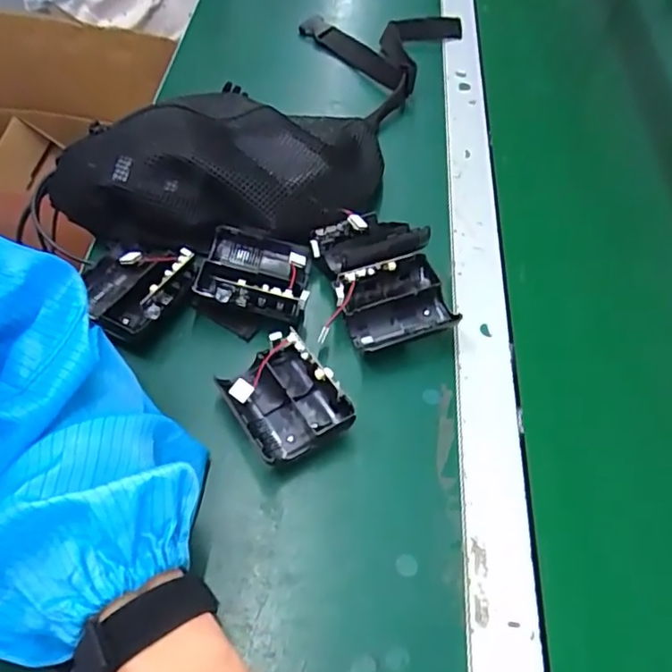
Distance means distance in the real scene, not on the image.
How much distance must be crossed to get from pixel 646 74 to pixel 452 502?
116.5 cm

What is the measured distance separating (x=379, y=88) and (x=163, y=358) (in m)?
0.397

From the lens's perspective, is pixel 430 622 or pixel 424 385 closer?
pixel 430 622

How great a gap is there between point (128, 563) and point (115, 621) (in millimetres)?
24

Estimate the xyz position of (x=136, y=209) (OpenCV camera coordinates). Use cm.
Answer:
(-15.8, -10.0, 47.0)

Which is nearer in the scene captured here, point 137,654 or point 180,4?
point 137,654

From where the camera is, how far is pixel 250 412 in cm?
40.5

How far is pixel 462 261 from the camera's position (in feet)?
1.670

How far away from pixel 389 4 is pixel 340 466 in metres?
0.873

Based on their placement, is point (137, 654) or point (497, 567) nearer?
point (137, 654)

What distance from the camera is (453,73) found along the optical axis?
671mm

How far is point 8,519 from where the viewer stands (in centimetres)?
25.3

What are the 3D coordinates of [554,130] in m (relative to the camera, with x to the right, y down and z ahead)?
(0.542, -0.511, 1.477)

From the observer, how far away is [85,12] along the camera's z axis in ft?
3.552

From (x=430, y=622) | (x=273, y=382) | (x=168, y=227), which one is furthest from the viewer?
(x=168, y=227)

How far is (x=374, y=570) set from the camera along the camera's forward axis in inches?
14.08

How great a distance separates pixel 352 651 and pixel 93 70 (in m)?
1.094

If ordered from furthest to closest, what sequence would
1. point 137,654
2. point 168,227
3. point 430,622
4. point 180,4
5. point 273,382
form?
point 180,4, point 168,227, point 273,382, point 430,622, point 137,654

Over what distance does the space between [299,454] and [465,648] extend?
5.83 inches

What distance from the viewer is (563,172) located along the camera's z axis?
5.186 feet

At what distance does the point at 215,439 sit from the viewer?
41.0cm

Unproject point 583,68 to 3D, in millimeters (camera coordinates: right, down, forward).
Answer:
(532, -577, 1283)

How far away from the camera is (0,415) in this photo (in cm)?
27.9
